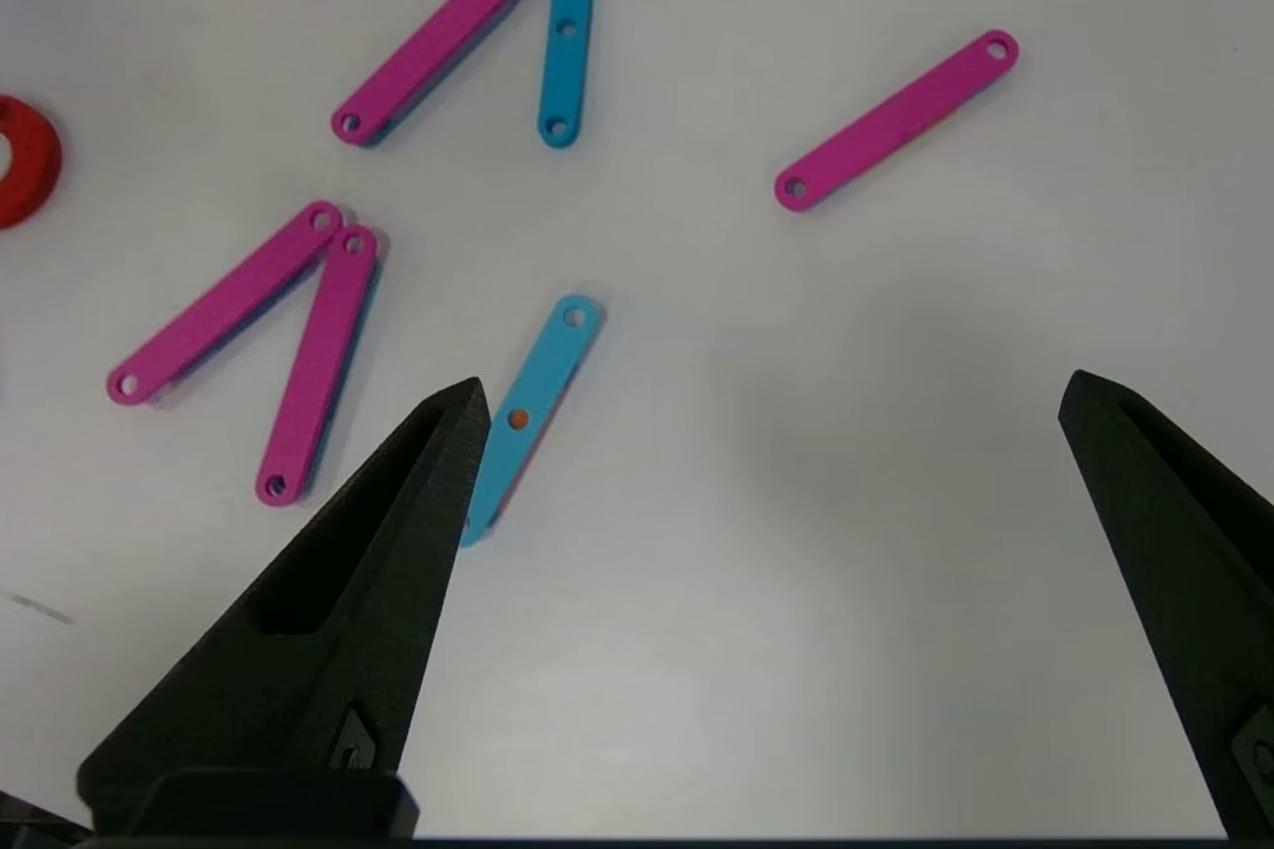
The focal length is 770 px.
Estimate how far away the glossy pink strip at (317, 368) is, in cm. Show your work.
Real size ≈ 12.8 cm
Edge pixels: (274, 505), (363, 227)
Apparent size = √((363 - 274)² + (505 - 227)²) = 292 px
Depth = focal length × real size / apparent size = 770 × 12.8 / 292 = 33.8 cm
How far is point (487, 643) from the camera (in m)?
0.33
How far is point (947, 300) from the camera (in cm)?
33.8
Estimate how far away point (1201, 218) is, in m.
0.34
